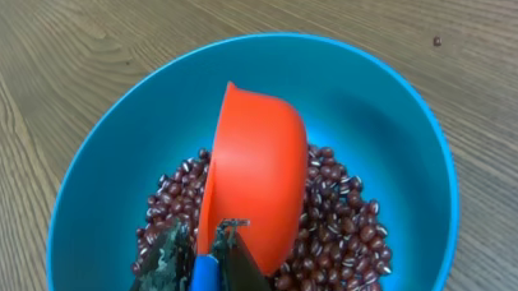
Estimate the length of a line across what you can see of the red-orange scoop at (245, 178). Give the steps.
Real span ≈ 2.9 cm
Opposite edges: (208, 171), (302, 189)
Apparent span = √((302 - 208)² + (189 - 171)²) = 96 px
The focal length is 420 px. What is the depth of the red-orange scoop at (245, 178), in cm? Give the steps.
Depth = focal length × real span / apparent span = 420 × 2.9 / 96 = 12.7 cm
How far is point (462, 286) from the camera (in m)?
0.206
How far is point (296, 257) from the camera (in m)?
0.191
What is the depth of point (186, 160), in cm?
24.9
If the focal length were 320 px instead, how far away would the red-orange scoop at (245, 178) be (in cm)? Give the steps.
Depth = focal length × real span / apparent span = 320 × 2.9 / 96 = 9.7 cm
